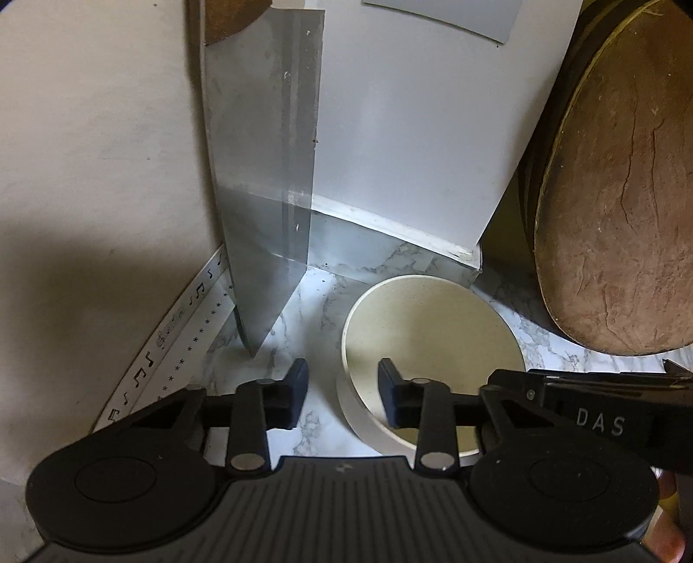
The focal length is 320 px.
Estimate, in the real 3D scene, the distance from the cream bowl seen at (433, 329) to the steel cleaver seen at (263, 173). A rough figure will do. Use a full sentence.
=> Measured in 3D, the distance from the cream bowl seen at (433, 329) to the steel cleaver seen at (263, 173) is 6 inches.
What's the range from the camera to the steel cleaver seen at (263, 173)? A rough figure will do. Use a full sentence.
=> From the viewpoint of this photo, the steel cleaver seen at (263, 173) is 6 inches away.
The surface at (290, 148) is how far from the camera? A rough figure will do. Use a full sentence.
=> The surface at (290, 148) appears at a camera distance of 6 inches.
Compute the depth of the cream bowl seen at (433, 329) in camera coordinates. A rough figure will do. Use a full sentence.
=> The cream bowl seen at (433, 329) sits 8 inches from the camera.
Tell me the distance from the camera to the surface at (619, 247). A rough figure will do. Use a full sentence.
=> Along the camera's viewing axis, the surface at (619, 247) is 7 inches out.
